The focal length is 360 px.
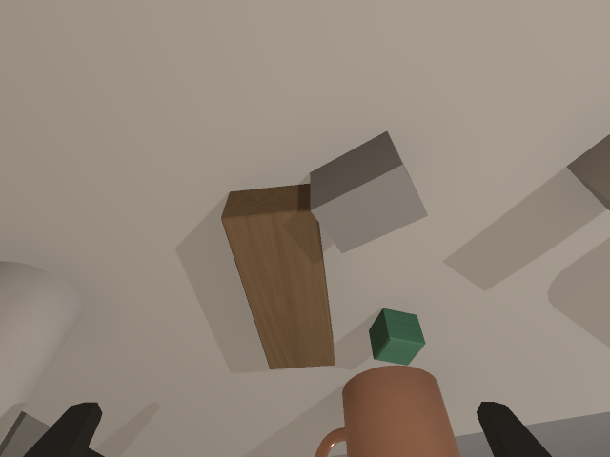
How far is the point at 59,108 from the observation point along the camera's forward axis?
164mm

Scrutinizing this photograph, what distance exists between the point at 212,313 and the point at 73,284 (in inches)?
3.57

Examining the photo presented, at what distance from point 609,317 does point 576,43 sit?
202 millimetres

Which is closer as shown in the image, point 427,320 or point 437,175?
point 437,175

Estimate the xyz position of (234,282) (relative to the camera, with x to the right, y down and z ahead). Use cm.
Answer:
(-4.5, 3.5, 23.1)

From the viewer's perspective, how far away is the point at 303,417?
342mm

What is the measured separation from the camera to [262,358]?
0.929 ft

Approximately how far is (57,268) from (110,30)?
154 millimetres

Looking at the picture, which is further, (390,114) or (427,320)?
(427,320)

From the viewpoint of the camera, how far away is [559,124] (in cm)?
16.7

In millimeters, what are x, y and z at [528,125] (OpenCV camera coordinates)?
(105, -49, 167)

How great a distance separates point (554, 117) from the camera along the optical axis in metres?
0.165

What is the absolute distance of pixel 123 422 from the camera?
0.350m

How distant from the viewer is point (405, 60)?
15.1 centimetres

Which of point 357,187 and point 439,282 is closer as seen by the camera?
point 357,187

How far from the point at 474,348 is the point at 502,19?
0.226 m

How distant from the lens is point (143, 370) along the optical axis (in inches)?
11.60
